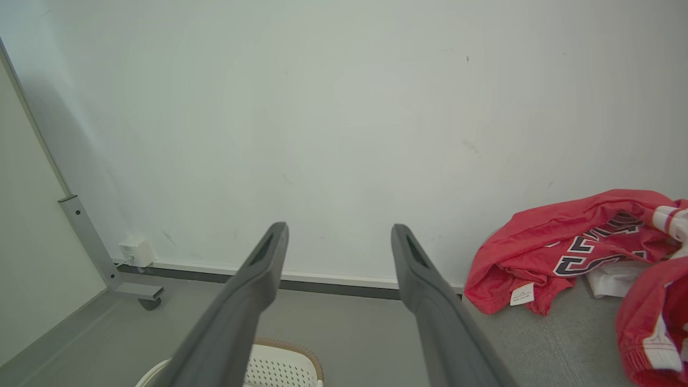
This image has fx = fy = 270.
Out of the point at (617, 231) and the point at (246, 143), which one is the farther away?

the point at (246, 143)

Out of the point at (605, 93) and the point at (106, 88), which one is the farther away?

the point at (106, 88)

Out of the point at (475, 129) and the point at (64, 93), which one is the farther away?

the point at (64, 93)

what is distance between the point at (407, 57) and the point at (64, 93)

around 37.4 inches

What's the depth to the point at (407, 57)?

around 19.4 inches

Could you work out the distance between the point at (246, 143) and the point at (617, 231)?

around 27.0 inches

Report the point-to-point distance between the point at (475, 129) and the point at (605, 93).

around 8.7 inches

